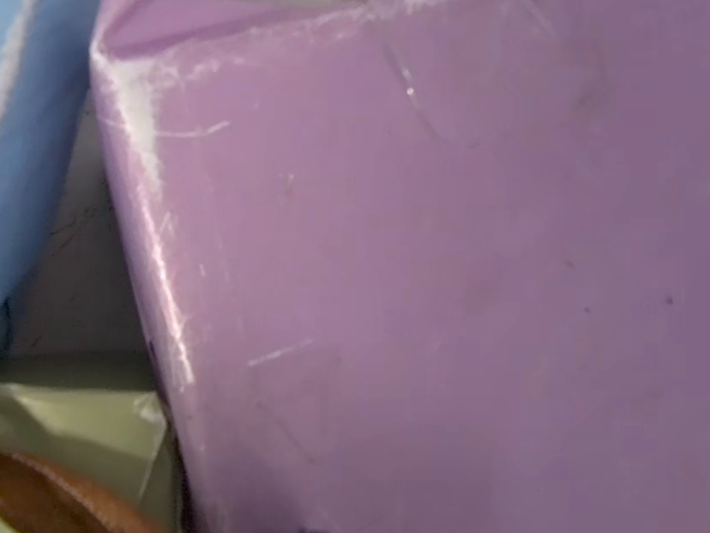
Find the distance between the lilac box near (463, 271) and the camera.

About 11.1 cm.

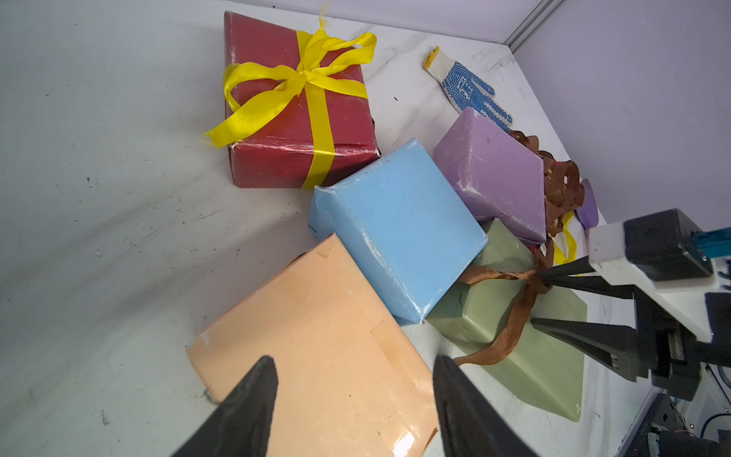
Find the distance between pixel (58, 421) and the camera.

About 16.8 cm.

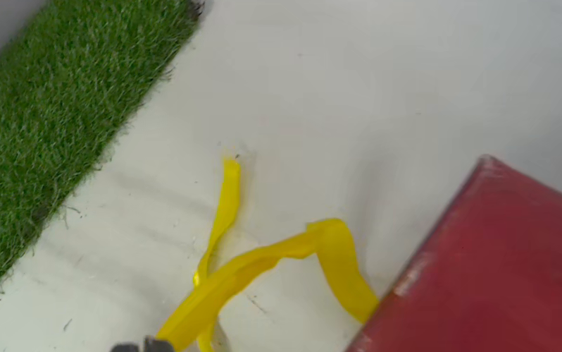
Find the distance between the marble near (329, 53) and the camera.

About 34.5 cm.

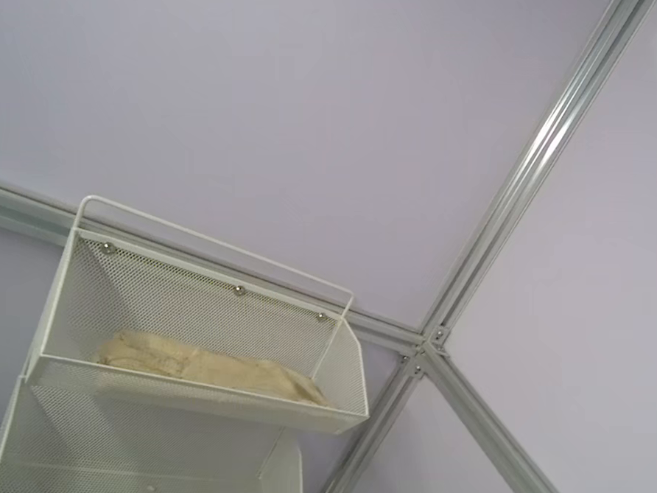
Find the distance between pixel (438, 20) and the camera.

About 57.8 cm.

